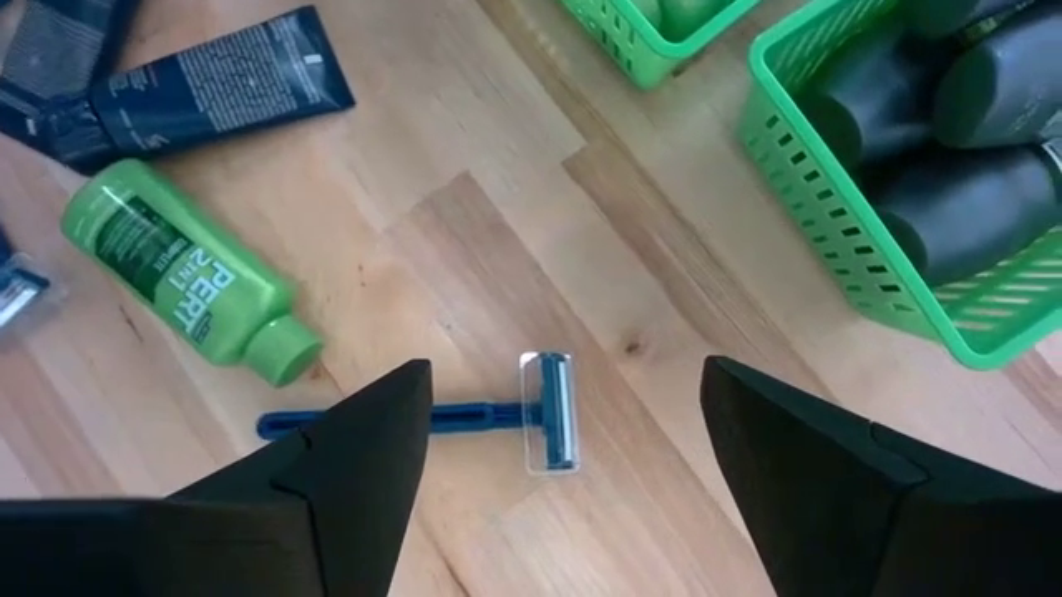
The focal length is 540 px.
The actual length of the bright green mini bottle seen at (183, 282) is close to 9.8 cm.
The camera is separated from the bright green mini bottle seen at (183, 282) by 18.3 cm.
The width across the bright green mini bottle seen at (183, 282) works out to 3.5 cm.
